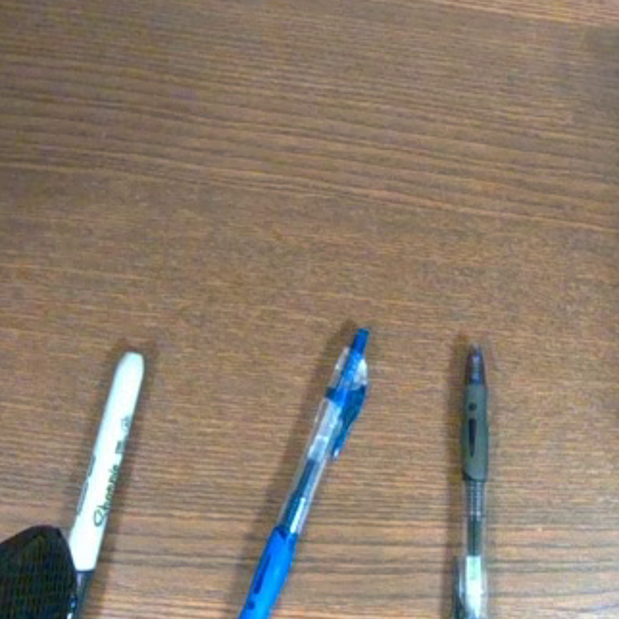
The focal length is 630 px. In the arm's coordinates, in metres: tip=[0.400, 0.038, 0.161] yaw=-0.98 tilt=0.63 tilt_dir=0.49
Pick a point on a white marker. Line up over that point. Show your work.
White marker: pixel (87, 529)
Going straight down, the gripper lands at: (355, 486)
Gap right in the picture ≈ -0.104 m
Gap up in the picture ≈ -0.016 m
Picture right, in the arm's axes = (cos(yaw), sin(yaw)) = (cos(-0.98), sin(-0.98)) = (0.557, -0.830)
Picture up, in the arm's axes = (-sin(yaw), cos(yaw)) = (0.830, 0.557)
Move = gap right × picture right + gap up × picture up = -0.104 × (0.557, -0.830) + (-0.016) × (0.830, 0.557) = (-0.071, 0.077) m
New position = tip + move = (0.400, 0.038) + (-0.071, 0.077) = (0.329, 0.115) m
Length of the move = √((-0.071)² + 0.077²) = 0.105 m
Lined up before moving (within 0.02 m)? 0.105 ≥ 0.02, so no
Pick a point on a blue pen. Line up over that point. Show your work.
Blue pen: pixel (348, 385)
Going straight down, the gripper lands at: (355, 486)
Gap right in the picture ≈ -0.003 m
Gap up in the picture ≈ 0.042 m
Picture right, in the arm's axes = (cos(yaw), sin(yaw)) = (cos(-0.98), sin(-0.98)) = (0.557, -0.830)
Picture up, in the arm's axes = (-sin(yaw), cos(yaw)) = (0.830, 0.557)
Move = gap right × picture right + gap up × picture up = -0.003 × (0.557, -0.830) + 0.042 × (0.830, 0.557) = (0.033, 0.026) m
New position = tip + move = (0.400, 0.038) + (0.033, 0.026) = (0.433, 0.064) m
Length of the move = √(0.033² + 0.026²) = 0.042 m
Lined up before moving (within 0.02 m)? 0.042 ≥ 0.02, so no
